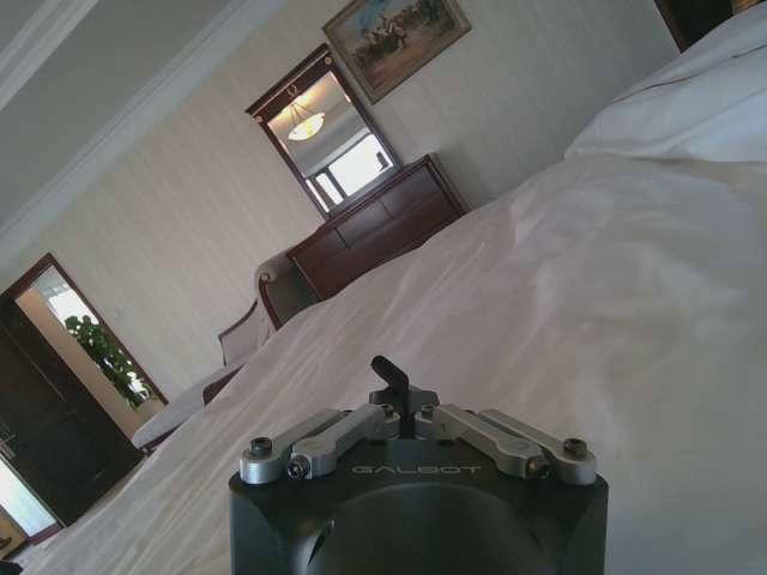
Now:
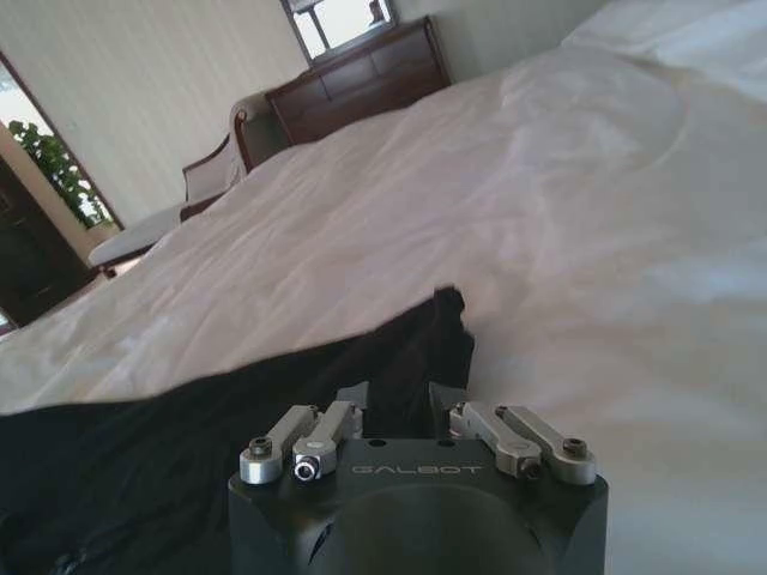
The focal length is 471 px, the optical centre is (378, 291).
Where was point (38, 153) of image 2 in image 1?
[91, 342]
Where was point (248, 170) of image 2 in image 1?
[277, 328]
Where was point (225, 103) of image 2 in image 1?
[251, 269]
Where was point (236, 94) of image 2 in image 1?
[260, 259]
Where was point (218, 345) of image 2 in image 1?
out of view
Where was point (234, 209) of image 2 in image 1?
[237, 397]
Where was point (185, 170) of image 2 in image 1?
[220, 336]
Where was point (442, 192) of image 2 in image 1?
[453, 381]
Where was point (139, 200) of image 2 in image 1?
[180, 373]
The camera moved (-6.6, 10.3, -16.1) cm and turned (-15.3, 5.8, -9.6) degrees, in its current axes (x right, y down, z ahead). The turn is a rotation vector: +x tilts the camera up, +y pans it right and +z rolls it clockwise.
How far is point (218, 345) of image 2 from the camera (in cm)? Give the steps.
In image 1: out of view, so can't triangulate
Depth: about 49.8 cm
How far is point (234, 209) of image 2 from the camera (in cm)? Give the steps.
In image 1: (237, 397)
Lens distortion: small
Corrected for the turn = (237, 397) rotated by (15.3, -5.8, 9.6) degrees = (181, 242)
Shift in x = 181 - 234 = -53 px
Pixels from centre = 181 - 378 = -197 px
Depth = (focal length * move right - pixels from centre * move ahead) / shift = (471 * (-6.6) - (-197) * (-16.1)) / (-53) = (-3108.6 - 3171.7) / (-53) = -6280.3 / (-53) = 118.5 cm
